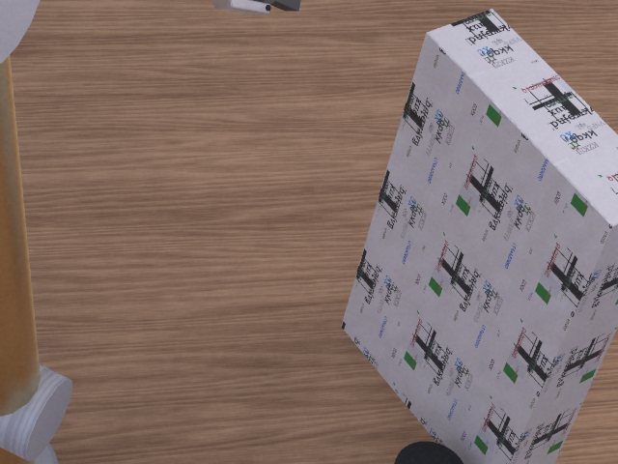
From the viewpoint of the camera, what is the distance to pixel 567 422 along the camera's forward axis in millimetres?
1288

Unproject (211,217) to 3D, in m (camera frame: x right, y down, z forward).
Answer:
(-0.076, -0.011, 1.456)

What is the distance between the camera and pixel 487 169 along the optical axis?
1.181m

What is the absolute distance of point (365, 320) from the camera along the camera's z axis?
4.497 ft

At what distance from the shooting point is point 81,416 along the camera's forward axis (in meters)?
1.311

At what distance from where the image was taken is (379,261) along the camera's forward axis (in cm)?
132.6

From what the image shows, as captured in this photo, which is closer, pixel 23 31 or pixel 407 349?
pixel 23 31

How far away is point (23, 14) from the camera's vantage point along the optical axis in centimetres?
83.3

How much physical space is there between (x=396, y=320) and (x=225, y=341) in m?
0.132

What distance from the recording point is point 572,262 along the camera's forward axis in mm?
1141

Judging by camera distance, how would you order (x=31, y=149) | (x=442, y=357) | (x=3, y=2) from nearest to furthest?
(x=3, y=2) < (x=442, y=357) < (x=31, y=149)

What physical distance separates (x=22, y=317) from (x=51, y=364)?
280mm

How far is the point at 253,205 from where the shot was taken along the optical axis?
4.830 ft

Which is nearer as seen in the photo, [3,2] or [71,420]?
[3,2]

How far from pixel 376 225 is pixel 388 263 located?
0.028 meters

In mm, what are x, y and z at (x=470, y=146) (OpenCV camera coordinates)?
(103, -54, 1187)

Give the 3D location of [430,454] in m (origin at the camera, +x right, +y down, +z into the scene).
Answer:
(0.084, 0.154, 1.291)

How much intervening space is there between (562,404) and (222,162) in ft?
1.248

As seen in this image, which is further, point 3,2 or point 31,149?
point 31,149

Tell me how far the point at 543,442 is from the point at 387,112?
1.264ft

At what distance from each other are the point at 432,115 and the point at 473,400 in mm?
209

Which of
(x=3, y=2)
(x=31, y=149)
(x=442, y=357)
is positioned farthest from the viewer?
(x=31, y=149)

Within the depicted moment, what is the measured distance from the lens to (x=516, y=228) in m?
1.177
